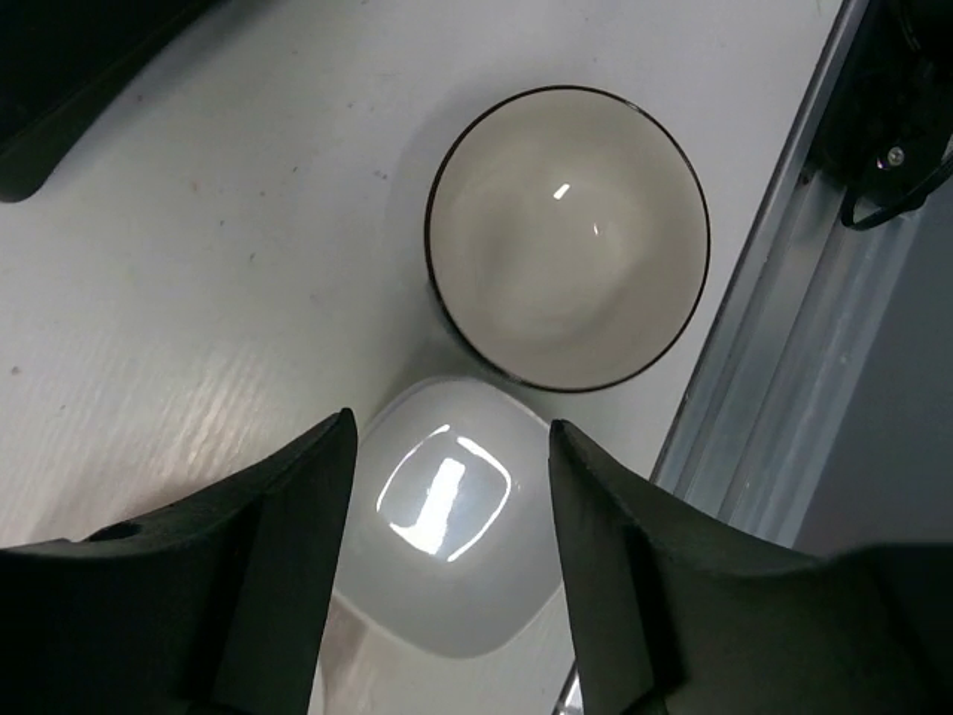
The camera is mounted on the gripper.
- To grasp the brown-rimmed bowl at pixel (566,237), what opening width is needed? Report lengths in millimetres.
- 111 millimetres
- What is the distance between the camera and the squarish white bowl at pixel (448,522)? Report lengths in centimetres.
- 26.7 centimetres
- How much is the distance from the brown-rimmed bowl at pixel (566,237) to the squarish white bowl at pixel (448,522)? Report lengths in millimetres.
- 144 millimetres
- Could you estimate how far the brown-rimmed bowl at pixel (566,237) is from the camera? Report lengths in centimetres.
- 27.8 centimetres
